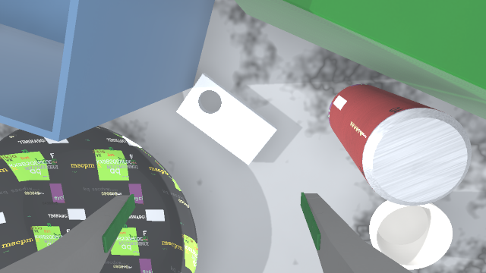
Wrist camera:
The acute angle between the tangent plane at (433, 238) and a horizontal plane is 73°.
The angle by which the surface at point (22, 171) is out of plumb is 60°.
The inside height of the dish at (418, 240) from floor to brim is 23 mm.
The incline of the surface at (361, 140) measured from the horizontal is 90°.
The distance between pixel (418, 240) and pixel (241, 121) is 203 mm.
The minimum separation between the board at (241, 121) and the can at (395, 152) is 47 mm.
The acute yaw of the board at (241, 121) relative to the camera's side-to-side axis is 36°.
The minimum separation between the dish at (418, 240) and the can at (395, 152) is 54 mm.
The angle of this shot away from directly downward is 16°.
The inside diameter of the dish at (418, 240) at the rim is 59 mm.
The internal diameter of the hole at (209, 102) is 22 mm.
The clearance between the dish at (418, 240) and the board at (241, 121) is 116 mm.
